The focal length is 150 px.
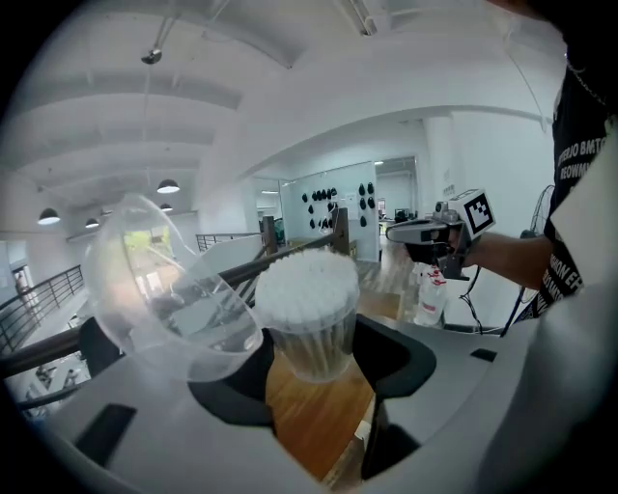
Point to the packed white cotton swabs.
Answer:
[307, 287]

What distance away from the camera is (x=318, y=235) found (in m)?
4.227

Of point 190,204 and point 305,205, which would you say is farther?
point 190,204

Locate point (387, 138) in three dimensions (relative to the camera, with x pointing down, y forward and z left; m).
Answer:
(-2.337, 2.516, -1.662)

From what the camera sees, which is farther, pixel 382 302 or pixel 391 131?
pixel 391 131

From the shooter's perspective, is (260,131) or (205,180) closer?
(260,131)

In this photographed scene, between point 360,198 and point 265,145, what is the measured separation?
7.693 feet

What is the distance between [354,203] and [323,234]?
1256 millimetres

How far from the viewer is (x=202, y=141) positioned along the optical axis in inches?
110.90

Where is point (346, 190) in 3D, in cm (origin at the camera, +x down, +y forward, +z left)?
(-138.3, 342.6, -87.7)

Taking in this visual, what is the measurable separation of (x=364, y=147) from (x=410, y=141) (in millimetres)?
1022

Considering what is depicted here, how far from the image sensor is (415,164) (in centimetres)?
238.8

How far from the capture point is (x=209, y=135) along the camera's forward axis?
285.3cm

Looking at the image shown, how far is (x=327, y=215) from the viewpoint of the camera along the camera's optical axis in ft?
12.754

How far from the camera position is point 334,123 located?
4.268 feet

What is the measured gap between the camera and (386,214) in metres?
6.389

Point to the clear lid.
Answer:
(163, 281)

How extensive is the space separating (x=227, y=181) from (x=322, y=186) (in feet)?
7.820

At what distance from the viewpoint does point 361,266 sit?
10.645 ft
